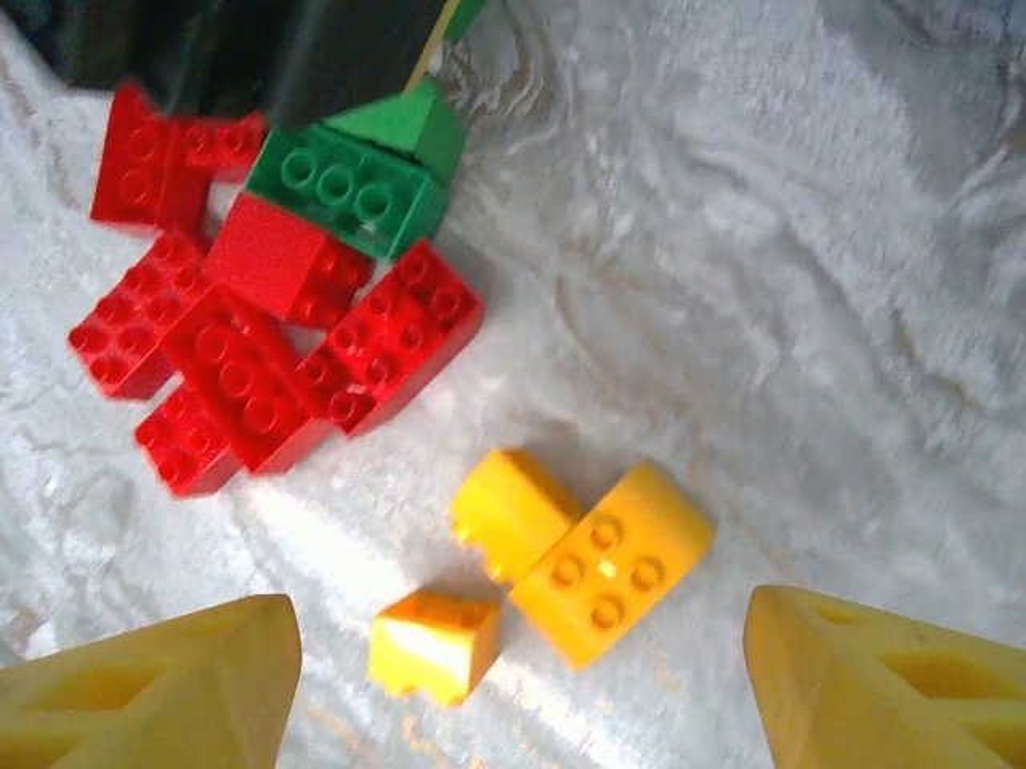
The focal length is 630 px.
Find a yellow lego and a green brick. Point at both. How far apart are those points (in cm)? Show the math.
Yellow lego: at (643, 537), depth ≈ 18.3 cm
Green brick: at (369, 196), depth ≈ 21.0 cm
Gap in the image plane ≈ 13.9 cm
Depth gap = 21.0 − 18.3 = 2.7 cm
Total distance = √(gap in the image plane² + depth gap²) = √(13.9² + 2.7²) = 14.2 cm
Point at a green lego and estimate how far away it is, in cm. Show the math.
Position in the image: (414, 124)
Opposite edges: (388, 148), (422, 81)
Span in pixels = √((422 − 388)² + (148 − 81)²) = 75 px
Physical span ≈ 2.4 cm
Distance from the camera = focal length × physical span ÷ span in pixels = 630 × 2.4 ÷ 75 = 20.2 cm
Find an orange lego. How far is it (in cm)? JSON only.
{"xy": [433, 641], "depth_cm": 18.1}
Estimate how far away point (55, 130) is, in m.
0.27
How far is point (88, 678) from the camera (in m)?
0.07
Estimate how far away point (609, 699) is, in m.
0.20
